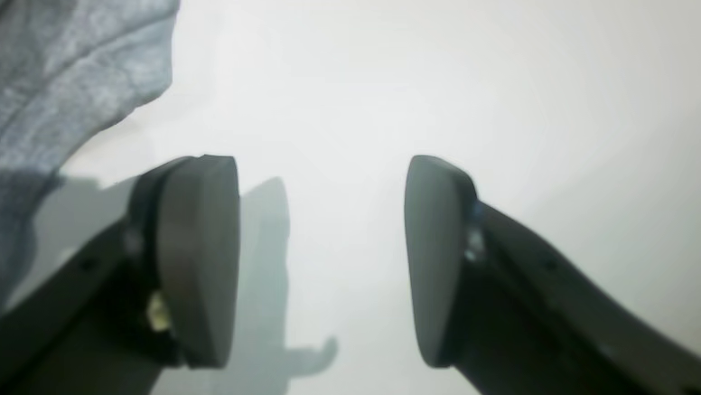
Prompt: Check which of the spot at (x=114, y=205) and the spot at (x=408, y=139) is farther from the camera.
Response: The spot at (x=408, y=139)

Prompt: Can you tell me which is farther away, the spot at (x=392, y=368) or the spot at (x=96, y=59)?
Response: The spot at (x=392, y=368)

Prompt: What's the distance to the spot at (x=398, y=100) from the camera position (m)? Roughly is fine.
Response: 0.19 m

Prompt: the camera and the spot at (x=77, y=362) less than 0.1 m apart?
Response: Yes

